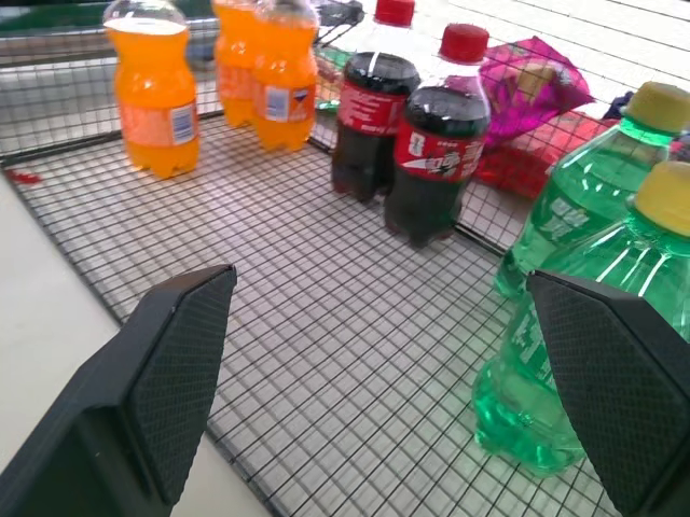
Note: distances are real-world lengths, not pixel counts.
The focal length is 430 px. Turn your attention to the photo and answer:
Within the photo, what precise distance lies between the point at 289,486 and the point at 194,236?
19.3 centimetres

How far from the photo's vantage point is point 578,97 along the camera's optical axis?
0.407 m

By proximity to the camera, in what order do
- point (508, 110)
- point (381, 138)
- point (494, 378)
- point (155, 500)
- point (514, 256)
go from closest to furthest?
point (155, 500) → point (494, 378) → point (514, 256) → point (381, 138) → point (508, 110)

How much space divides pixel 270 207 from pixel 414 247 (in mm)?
124

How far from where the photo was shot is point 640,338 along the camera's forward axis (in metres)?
0.066

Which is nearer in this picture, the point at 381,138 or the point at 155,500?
the point at 155,500

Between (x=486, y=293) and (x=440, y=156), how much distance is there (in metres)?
0.106

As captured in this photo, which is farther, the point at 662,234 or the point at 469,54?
the point at 469,54

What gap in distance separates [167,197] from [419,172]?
0.674ft

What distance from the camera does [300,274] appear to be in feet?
0.986

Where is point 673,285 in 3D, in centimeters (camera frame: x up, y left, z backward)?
(-0.9, -11.0, -14.0)

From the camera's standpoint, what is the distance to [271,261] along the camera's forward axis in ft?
1.009

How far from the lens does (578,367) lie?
79 mm

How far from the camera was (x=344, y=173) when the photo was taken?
0.358 meters

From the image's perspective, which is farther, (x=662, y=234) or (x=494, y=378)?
(x=494, y=378)

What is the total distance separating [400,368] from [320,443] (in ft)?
0.218

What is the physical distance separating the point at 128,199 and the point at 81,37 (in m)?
0.207

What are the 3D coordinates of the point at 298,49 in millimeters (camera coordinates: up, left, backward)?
(185, 37, -372)

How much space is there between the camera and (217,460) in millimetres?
199

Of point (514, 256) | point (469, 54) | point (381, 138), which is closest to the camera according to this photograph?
point (469, 54)

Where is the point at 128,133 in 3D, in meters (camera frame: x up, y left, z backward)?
(0.099, 0.167, -0.333)

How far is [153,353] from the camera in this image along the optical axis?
63 mm

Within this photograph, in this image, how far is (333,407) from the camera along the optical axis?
0.228m
